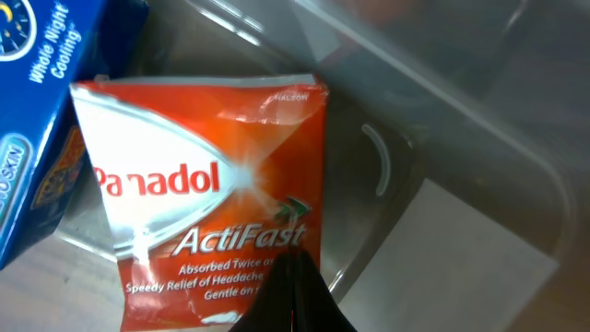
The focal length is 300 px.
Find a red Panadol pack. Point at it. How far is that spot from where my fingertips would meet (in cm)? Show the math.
Where the fingertips would meet: pixel (291, 274), depth ≈ 9.5 cm
Red Panadol pack: pixel (206, 144), depth ≈ 8.3 cm
Forward = object depth - fingertip depth = 8.3 - 9.5 = -1.2 cm
Right of the fingertips ≈ -2.4 cm
Down from the fingertips ≈ -4.1 cm
Straight-line distance = √(forward² + right² + down²) = √((-1.2)² + (-2.4)² + (-4.1)²) = 4.9 cm
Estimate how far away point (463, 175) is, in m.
0.13
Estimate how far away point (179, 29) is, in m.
0.11
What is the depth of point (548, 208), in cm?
13.6
